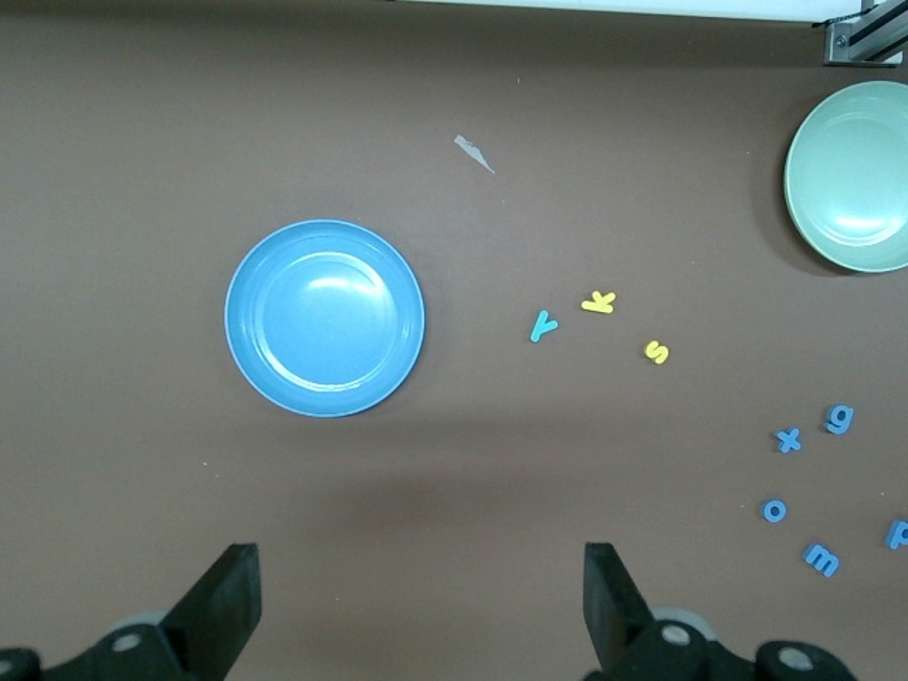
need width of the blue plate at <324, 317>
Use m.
0.200 m
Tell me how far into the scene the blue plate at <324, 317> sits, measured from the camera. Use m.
0.567 m
